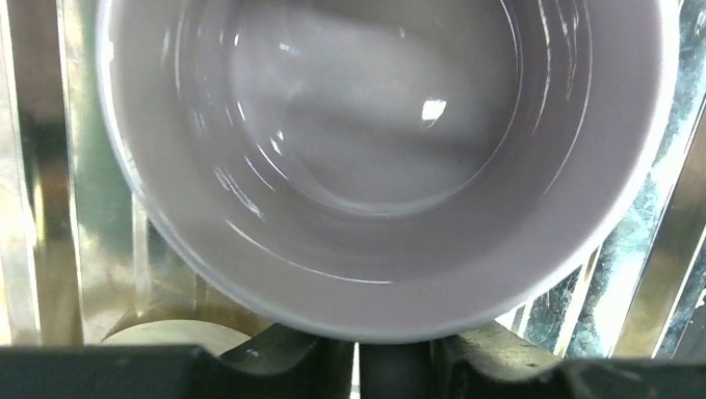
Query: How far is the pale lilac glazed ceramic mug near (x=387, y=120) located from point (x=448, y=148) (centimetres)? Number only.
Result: 2.0
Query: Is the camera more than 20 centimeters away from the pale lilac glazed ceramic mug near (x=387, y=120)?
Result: No.
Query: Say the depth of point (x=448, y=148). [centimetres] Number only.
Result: 13.0
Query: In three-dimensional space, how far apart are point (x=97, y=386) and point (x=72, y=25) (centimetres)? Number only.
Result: 15.4
